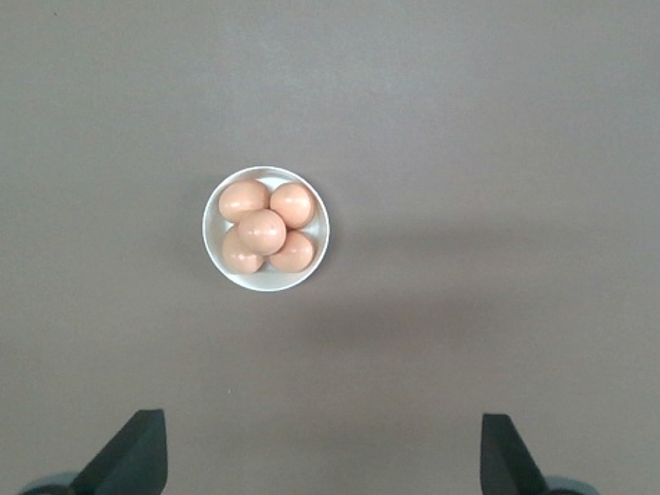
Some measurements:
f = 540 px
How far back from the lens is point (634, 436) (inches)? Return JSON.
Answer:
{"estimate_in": 22.5}
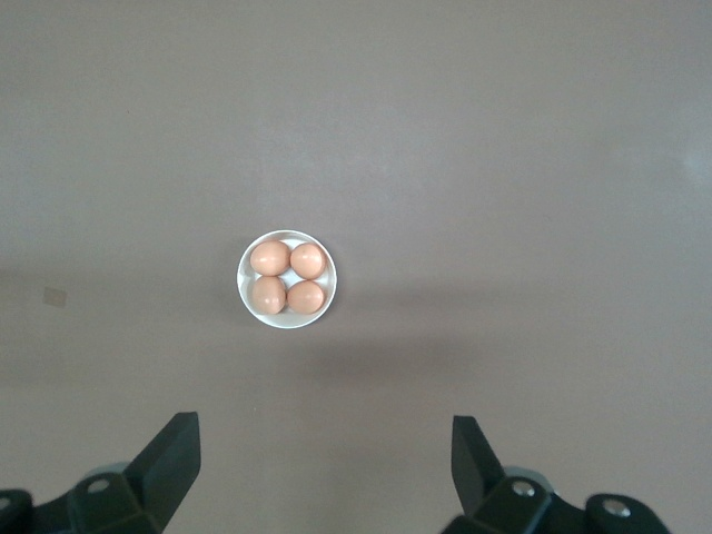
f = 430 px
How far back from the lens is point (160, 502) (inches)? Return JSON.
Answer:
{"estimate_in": 4.7}
